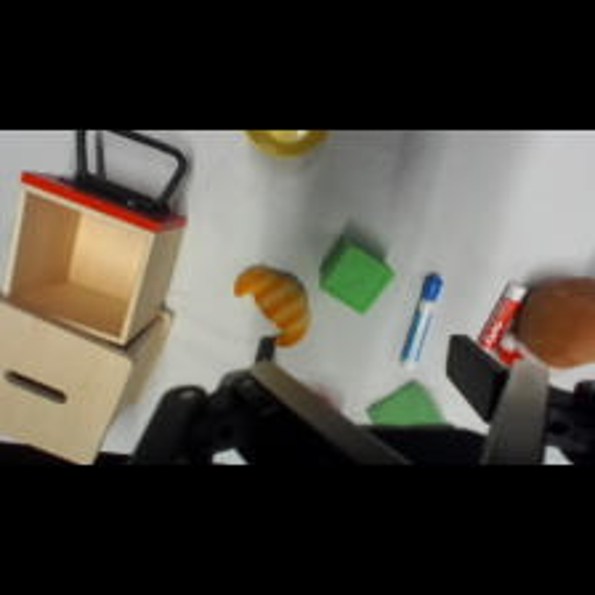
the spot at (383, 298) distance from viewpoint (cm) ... 40
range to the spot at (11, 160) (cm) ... 34
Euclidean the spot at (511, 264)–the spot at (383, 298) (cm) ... 15
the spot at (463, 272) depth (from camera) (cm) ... 38
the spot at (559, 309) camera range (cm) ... 34
